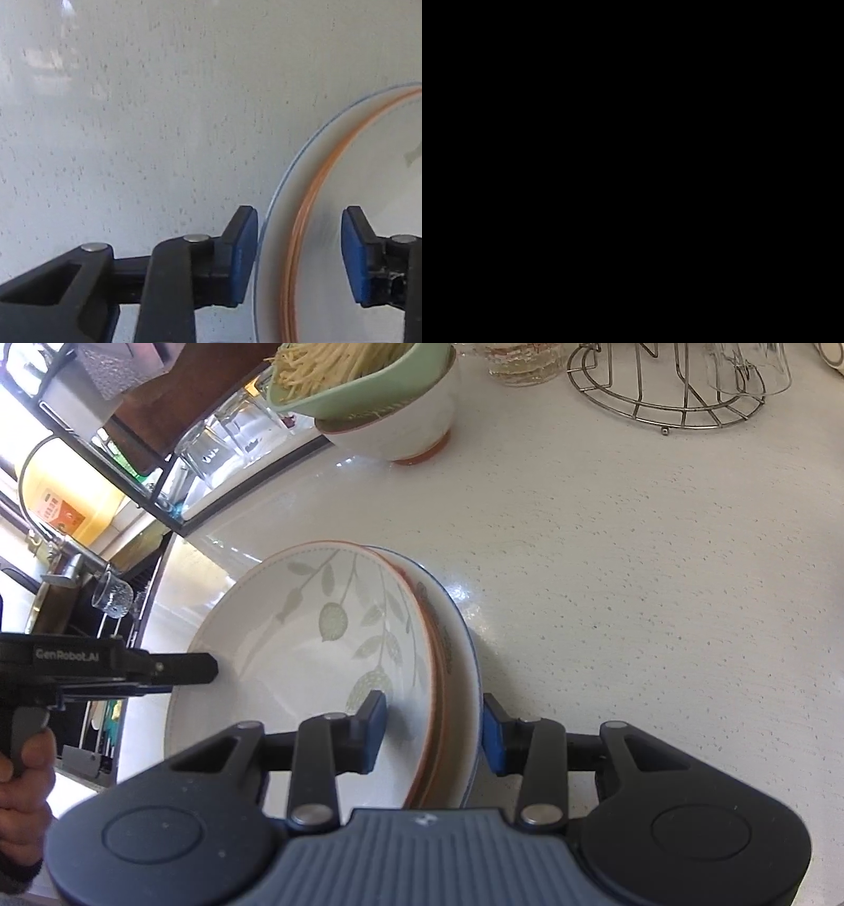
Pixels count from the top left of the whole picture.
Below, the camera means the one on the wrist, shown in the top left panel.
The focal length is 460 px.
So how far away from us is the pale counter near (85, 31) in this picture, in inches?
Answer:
approx. 8.2 in
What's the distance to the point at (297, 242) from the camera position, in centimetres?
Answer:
approx. 15.7 cm
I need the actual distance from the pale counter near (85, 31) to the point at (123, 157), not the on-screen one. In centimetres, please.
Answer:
approx. 6.3 cm
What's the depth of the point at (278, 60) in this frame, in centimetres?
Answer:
approx. 22.8 cm
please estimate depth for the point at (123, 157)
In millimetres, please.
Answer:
approx. 201 mm
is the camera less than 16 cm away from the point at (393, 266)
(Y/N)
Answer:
Y
